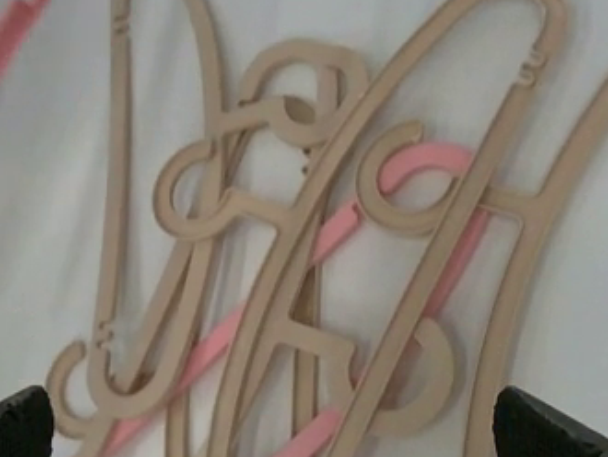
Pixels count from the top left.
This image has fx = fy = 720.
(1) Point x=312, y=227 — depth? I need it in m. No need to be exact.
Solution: 0.49
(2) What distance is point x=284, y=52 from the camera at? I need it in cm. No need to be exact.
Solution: 56
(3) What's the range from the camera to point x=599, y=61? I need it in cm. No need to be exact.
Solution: 46
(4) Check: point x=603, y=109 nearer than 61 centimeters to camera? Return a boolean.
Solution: true
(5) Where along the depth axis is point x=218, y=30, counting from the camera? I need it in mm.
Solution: 608
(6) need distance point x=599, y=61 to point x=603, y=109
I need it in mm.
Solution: 37
